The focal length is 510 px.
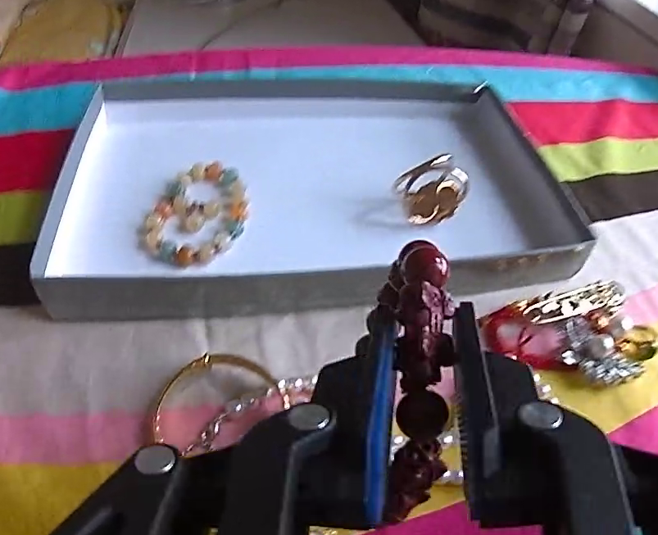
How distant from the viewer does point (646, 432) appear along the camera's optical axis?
8.09 inches

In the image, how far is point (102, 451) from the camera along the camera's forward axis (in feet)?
0.620

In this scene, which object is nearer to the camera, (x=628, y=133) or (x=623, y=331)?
(x=623, y=331)

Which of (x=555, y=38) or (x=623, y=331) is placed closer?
(x=623, y=331)

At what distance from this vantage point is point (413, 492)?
11.4cm

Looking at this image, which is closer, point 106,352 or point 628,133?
point 106,352

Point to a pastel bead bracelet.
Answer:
(197, 203)

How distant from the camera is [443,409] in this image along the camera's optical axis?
10.9 centimetres

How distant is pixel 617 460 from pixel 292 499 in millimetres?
50

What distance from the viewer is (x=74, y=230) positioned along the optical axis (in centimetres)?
25.5

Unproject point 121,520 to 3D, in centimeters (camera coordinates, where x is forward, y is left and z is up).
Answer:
(6.9, 3.4, -4.1)

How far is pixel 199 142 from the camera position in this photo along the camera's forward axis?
32.1 centimetres

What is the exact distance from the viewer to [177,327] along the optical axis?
233 millimetres

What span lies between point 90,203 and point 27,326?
0.280 feet

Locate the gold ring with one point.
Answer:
[433,195]

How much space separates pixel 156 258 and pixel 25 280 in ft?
0.256

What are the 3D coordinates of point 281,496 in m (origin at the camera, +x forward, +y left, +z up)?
(0.071, 0.008, -0.035)

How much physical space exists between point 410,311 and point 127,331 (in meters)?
0.162

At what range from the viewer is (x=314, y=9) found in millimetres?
847
